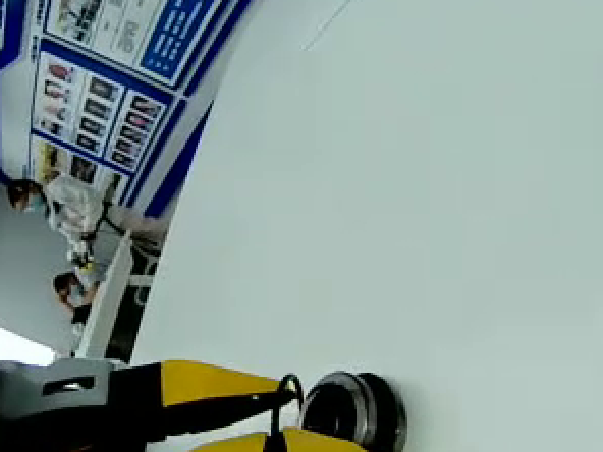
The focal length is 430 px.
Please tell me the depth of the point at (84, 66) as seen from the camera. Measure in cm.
252.9 cm.
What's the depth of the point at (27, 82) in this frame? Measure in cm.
263.8 cm.
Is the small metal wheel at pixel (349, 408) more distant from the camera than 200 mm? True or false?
False.
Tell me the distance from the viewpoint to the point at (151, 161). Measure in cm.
332.6 cm.
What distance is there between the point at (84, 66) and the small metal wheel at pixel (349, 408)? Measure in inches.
119.8 in.
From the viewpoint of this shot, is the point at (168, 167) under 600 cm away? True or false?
True.
